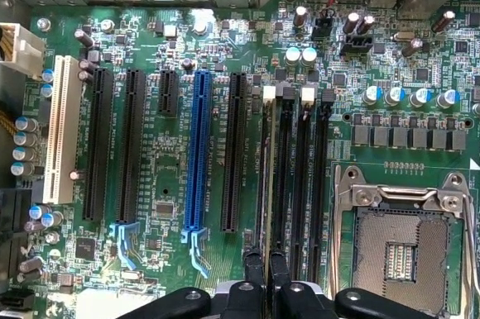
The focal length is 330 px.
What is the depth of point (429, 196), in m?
0.18
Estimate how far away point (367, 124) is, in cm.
18.3
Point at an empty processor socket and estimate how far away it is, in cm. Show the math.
Position in the image: (405, 249)
Endpoints: (355, 255), (444, 263)
Span in the image = √((444 − 355)² + (263 − 255)²) = 89 px
Actual span ≈ 4.8 cm
Distance = focal length × actual span / span in the image = 330 × 4.8 / 89 = 17.8 cm
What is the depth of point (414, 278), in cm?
17.6
